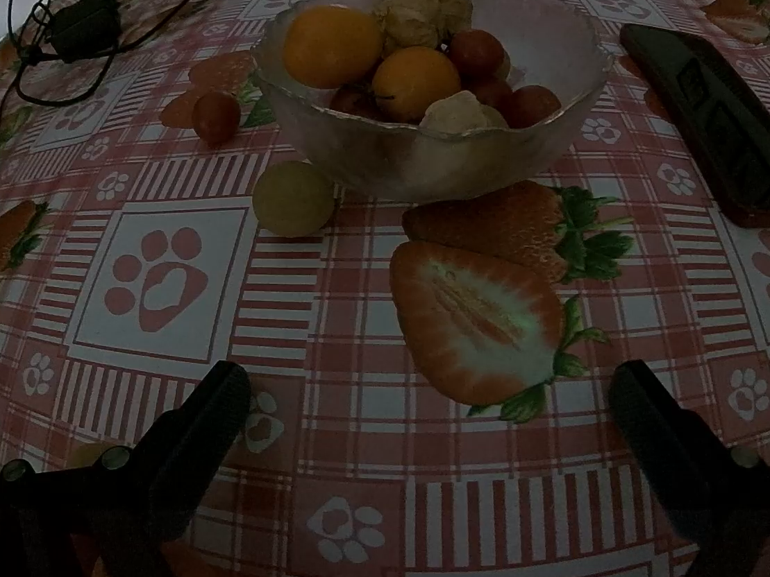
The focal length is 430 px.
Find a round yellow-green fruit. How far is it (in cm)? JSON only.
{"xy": [294, 195], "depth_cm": 12.4}
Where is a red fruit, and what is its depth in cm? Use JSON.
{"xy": [475, 51], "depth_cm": 14.2}
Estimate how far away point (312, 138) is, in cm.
11.2
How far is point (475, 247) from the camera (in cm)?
13.6
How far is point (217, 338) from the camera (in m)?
0.117
